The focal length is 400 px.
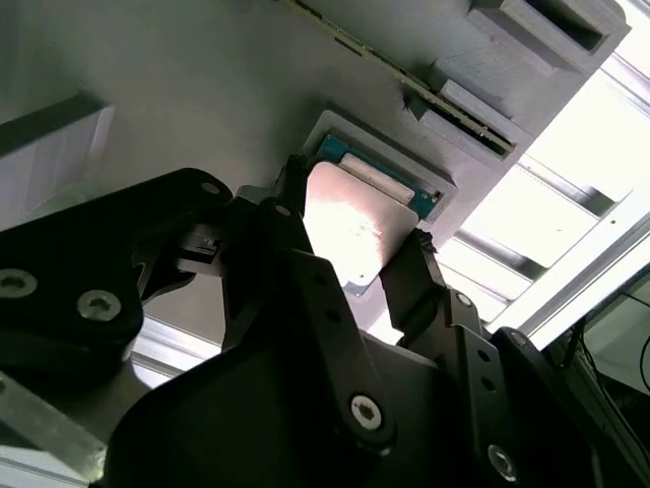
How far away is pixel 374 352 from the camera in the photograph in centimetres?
8.5

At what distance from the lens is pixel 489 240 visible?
0.595ft

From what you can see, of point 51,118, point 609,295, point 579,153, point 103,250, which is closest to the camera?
point 103,250

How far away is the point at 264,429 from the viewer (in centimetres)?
6.1

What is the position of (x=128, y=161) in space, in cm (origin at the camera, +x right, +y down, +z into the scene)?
(-7.8, -3.2, 16.0)

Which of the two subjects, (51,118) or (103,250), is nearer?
(103,250)

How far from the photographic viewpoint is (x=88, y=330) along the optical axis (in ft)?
0.199

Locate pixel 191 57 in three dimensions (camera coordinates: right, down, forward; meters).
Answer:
(-0.046, -0.064, 0.139)

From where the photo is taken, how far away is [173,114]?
149 millimetres

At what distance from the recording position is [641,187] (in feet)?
0.540

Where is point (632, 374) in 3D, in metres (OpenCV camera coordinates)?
(0.937, 0.402, 1.208)

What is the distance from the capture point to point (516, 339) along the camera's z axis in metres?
0.106

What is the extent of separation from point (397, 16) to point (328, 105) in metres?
0.036

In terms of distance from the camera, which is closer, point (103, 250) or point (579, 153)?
point (103, 250)

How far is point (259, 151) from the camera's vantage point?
156 mm

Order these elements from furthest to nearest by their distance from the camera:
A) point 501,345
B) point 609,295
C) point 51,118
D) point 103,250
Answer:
point 609,295 → point 51,118 → point 501,345 → point 103,250

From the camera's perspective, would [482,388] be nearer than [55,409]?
No

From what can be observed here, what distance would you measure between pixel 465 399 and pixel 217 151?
12.4 cm

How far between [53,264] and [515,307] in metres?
0.197

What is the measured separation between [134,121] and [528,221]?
0.547ft

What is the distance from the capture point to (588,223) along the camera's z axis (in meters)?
0.174

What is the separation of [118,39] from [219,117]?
4.1 centimetres

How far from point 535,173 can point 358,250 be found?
0.263 feet
